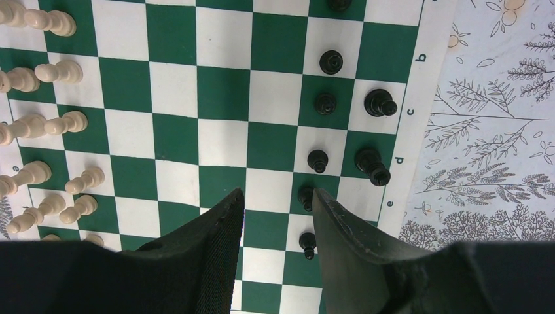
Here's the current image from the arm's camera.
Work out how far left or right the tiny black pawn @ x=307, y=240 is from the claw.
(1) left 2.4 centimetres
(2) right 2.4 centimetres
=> 2
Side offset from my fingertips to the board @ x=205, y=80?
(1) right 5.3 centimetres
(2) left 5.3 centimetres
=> 2
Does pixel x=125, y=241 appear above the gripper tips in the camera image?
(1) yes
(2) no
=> 2
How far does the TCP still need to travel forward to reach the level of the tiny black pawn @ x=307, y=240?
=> 1.9 centimetres
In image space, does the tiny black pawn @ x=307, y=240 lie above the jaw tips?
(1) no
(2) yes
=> 1
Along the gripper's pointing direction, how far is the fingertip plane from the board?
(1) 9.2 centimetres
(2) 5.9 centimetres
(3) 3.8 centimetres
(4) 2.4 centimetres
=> 1
